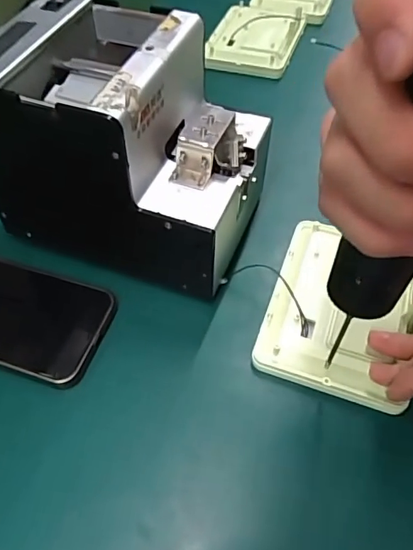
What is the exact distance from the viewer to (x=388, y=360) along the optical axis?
299mm

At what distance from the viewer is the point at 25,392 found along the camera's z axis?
30.4 cm

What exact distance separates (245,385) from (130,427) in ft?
0.26

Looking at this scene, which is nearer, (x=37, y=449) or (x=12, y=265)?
(x=37, y=449)

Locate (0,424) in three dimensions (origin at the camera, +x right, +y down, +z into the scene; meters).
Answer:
(-0.131, 0.096, 0.294)

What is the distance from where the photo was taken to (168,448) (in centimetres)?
29.1

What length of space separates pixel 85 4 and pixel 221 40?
259 mm

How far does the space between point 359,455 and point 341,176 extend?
0.19 metres

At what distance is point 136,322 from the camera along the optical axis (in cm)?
33.4

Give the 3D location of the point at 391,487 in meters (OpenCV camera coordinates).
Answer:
(0.106, 0.123, 0.279)

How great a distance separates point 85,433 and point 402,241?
218 millimetres

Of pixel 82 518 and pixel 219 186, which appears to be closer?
pixel 82 518

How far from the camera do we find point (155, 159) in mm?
331

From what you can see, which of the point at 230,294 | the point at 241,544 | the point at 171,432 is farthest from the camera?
the point at 230,294

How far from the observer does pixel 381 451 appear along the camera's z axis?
11.42 inches

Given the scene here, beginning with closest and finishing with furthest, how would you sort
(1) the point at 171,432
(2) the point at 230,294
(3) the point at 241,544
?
1. (3) the point at 241,544
2. (1) the point at 171,432
3. (2) the point at 230,294

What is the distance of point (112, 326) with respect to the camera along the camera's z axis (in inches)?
13.07

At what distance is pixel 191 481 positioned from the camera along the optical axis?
11.07 inches

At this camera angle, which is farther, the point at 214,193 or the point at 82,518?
the point at 214,193

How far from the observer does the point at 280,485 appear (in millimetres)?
283

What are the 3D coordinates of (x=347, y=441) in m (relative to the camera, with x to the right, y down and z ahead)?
(0.086, 0.103, 0.295)

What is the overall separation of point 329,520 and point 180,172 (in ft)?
0.76

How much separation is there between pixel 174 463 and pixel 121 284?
0.448ft
